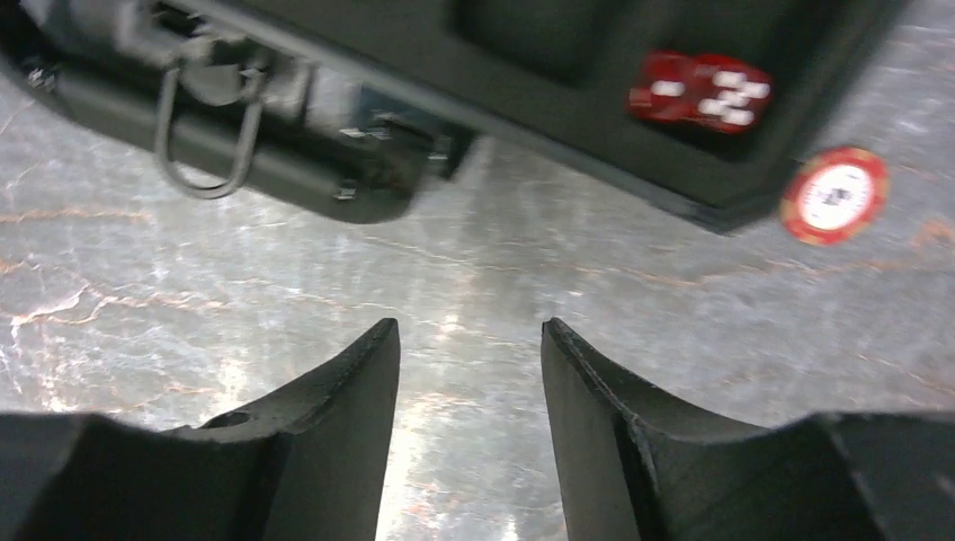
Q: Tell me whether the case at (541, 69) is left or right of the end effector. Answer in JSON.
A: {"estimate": "right"}
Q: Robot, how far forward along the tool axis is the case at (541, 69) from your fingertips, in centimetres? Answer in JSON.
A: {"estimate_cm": 4.2}
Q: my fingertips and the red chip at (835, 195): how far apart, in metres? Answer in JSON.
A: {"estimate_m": 0.160}
